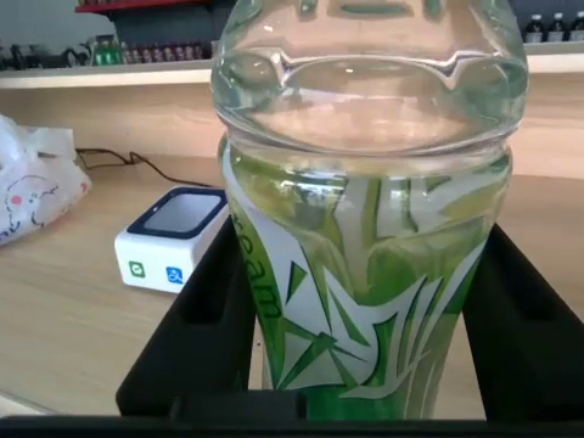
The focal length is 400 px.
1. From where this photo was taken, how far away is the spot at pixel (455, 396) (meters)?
0.267
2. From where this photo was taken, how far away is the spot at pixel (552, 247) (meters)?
0.406
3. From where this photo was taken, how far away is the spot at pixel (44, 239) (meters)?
0.564
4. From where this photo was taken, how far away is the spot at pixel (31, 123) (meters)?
0.979
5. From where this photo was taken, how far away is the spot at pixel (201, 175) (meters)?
0.710
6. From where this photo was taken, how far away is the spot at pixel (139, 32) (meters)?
2.673
